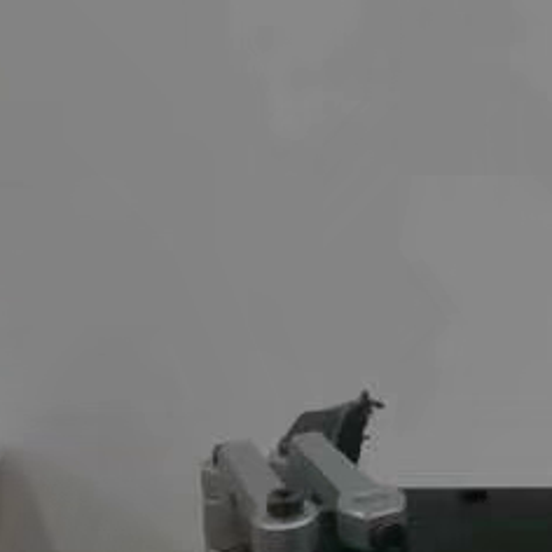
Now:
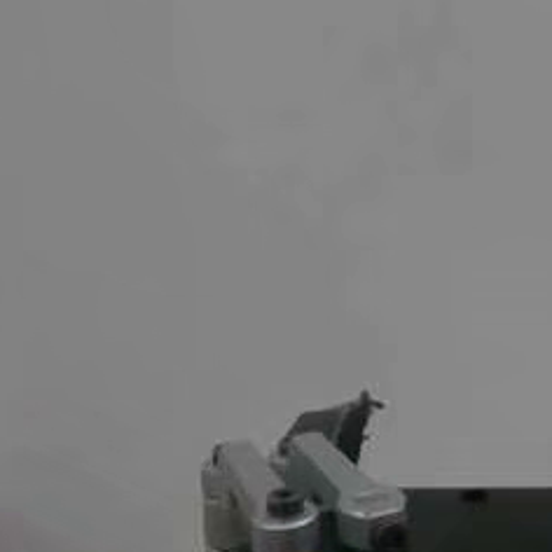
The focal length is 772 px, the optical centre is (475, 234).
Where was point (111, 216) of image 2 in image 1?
[154, 169]
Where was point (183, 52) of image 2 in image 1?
[229, 5]
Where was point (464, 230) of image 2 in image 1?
[507, 191]
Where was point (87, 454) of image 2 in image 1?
[127, 406]
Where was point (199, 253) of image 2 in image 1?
[242, 209]
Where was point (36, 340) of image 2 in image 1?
[79, 291]
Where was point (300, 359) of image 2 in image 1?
[340, 317]
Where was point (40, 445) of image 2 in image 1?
[82, 396]
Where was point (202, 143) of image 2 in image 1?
[246, 98]
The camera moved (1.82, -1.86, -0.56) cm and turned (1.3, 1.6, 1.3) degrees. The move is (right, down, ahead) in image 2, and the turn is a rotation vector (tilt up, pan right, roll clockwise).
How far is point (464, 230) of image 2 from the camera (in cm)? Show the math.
In image 1: (507, 191)
Lens distortion: small
Without the rotation = (507, 191) rotated by (-1.3, -1.6, -1.3) degrees = (485, 208)
Disparity in y = 208 - 230 = -22 px
Pixels from centre = 208 - 234 = -26 px
Depth = (focal length * move down - pixels from centre * move ahead) / disparity = (772 * (-1.86) - (-26) * (-0.56)) / (-22) = (-1435.92 - 14.56) / (-22) = -1450.48 / (-22) = 65.9 cm
